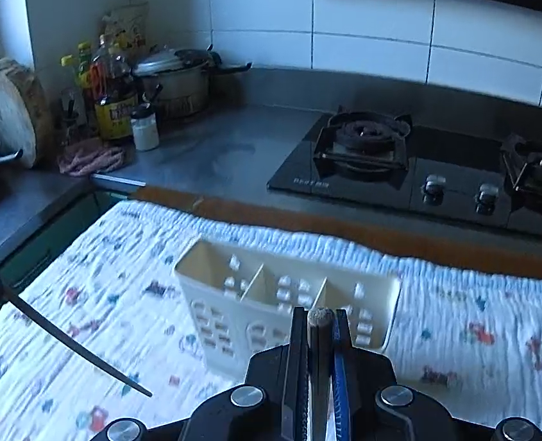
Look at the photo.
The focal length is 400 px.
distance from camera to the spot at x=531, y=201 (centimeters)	69
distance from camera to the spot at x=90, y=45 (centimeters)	97
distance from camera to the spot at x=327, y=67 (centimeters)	106
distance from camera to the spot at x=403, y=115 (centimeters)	93
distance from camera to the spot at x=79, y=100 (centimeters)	96
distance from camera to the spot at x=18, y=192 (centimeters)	83
